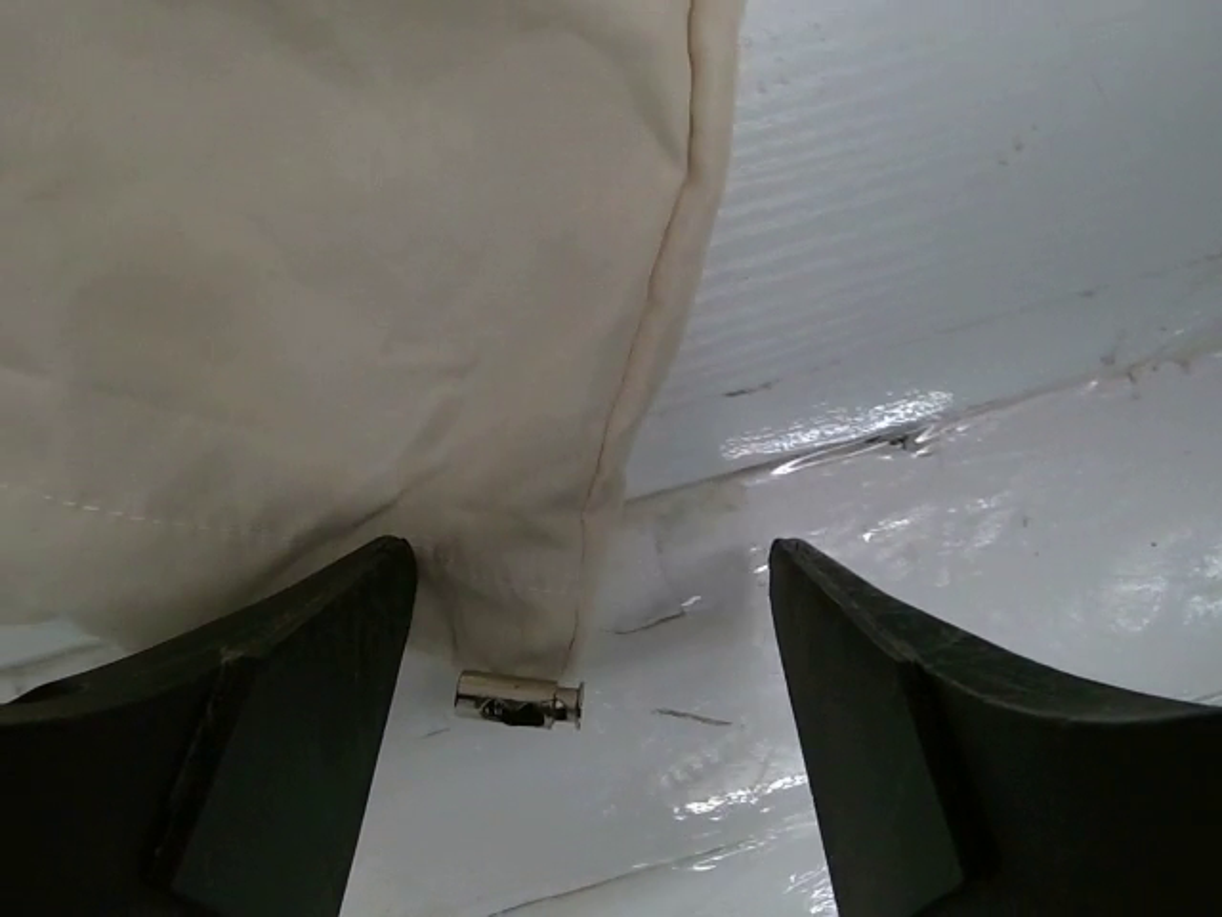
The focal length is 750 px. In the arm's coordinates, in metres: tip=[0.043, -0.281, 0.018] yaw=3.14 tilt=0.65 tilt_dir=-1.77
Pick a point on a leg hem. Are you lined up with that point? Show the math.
Leg hem: at (516, 614)
Where the gripper would land, going straight down: (583, 539)
Error right in the image ≈ -0.015 m
Error up in the image ≈ -0.016 m
Image right, in the arm's axes = (cos(yaw), sin(yaw)) = (cos(3.14), sin(3.14)) = (-1.000, 0.002)
Image up, in the arm's axes = (-sin(yaw), cos(yaw)) = (-0.002, -1.000)
Move = error right * image right + error up * image up = -0.015 * (-1.000, 0.002) + (-0.016) * (-0.002, -1.000) = (0.015, 0.016) m
Target = tip + move = (0.043, -0.281) + (0.015, 0.016) = (0.058, -0.265) m
Distance to move = sqrt(0.015^2 + 0.016^2) = 0.022 m
Lined up (within 0.02 m)? 0.022 >= 0.02, so no
